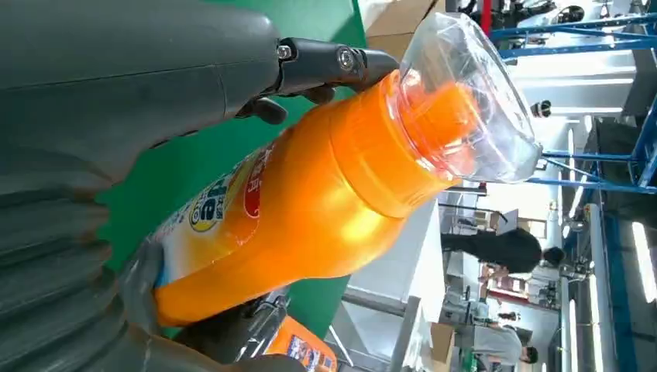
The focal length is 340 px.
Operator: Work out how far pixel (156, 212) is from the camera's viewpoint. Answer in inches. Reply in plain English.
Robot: Along the camera's viewing axis, pixel (156, 212) is 13.2 inches out.
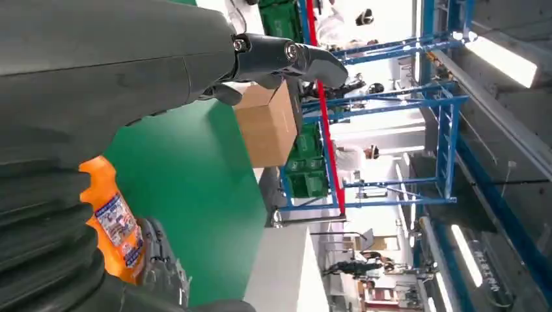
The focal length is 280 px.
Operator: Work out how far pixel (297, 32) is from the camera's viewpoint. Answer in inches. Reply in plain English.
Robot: Along the camera's viewing axis, pixel (297, 32) is 88.7 inches out.
